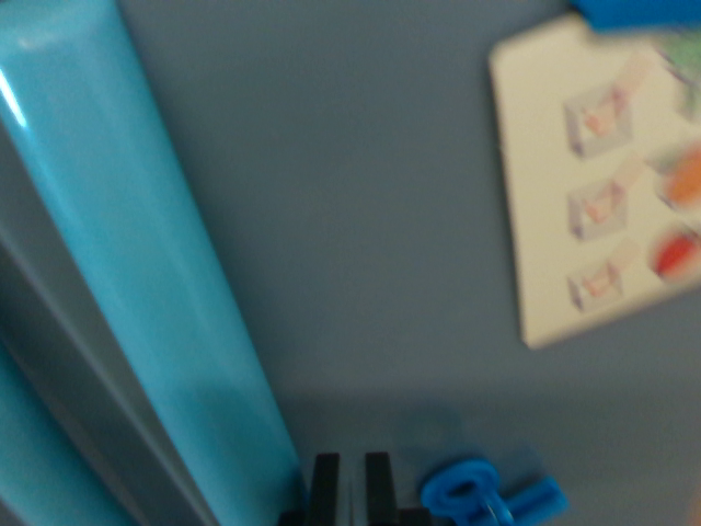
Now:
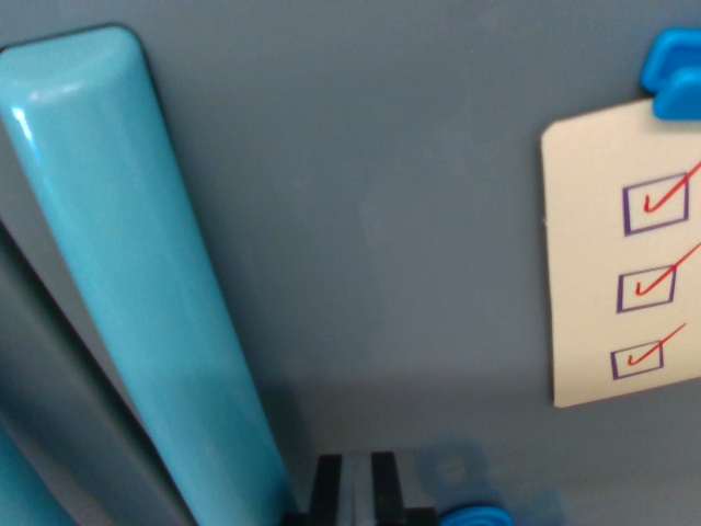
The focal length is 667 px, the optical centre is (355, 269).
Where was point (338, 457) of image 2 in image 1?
on the gripper
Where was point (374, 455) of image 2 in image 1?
on the gripper
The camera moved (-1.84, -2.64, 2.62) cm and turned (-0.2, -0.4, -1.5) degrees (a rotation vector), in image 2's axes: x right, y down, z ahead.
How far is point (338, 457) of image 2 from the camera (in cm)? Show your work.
In image 1: it moves with the camera, so can't triangulate
Estimated depth ≈ 14.6 cm
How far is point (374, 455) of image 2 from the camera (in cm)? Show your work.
In image 1: it moves with the camera, so can't triangulate
Estimated depth ≈ 14.8 cm
